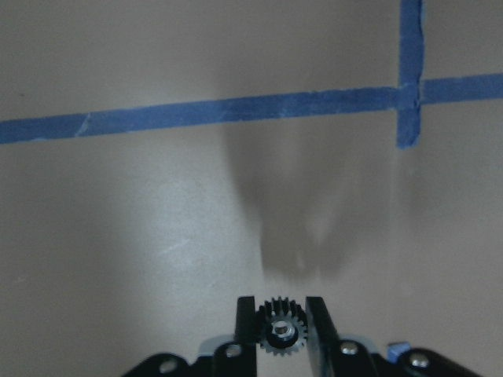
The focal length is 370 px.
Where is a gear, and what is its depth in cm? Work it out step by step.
Pixel: (281, 320)
Edge pixels: (279, 297), (285, 353)
Size in the image = √((285 - 279)² + (353 - 297)²) = 56 px
Real size ≈ 2.2 cm
Distance from the camera = focal length · real size / size in the image = 370 · 2.2 / 56 = 14.5 cm
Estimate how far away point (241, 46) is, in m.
0.149
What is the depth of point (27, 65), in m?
0.154
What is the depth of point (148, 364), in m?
0.106
